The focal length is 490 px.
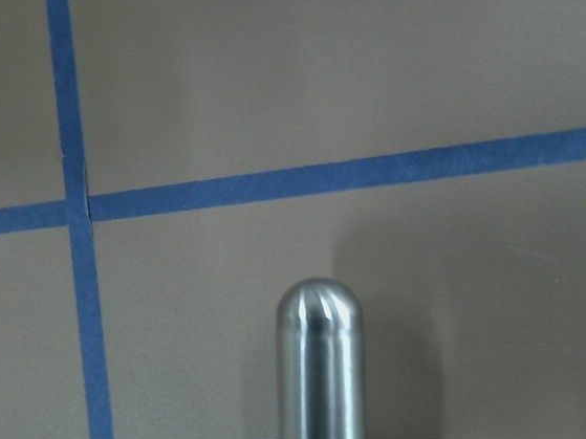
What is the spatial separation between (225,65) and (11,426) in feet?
0.527

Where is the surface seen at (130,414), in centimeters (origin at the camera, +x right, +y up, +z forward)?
(-5.9, -7.1, 17.7)

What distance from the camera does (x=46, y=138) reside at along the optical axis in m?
0.183

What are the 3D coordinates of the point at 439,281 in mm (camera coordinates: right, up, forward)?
(46, -20, 155)

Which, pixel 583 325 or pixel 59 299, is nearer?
pixel 583 325

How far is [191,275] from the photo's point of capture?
17.2cm

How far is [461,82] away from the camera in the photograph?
0.153m

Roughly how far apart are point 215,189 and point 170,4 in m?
0.068

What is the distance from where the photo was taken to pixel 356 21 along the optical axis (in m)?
0.159

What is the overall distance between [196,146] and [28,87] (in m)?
0.073

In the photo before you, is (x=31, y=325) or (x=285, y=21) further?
(x=31, y=325)

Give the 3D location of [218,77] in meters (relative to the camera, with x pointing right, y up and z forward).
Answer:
(-0.026, 0.050, 0.169)

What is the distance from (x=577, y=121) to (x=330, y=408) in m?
0.113

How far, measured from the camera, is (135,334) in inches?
6.96

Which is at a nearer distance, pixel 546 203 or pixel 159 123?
pixel 546 203

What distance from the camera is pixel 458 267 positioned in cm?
15.4

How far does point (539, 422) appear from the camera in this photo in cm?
15.0

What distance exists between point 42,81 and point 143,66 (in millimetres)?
42

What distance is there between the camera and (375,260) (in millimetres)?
159

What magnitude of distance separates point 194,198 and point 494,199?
3.90 inches

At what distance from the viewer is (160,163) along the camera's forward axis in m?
0.174
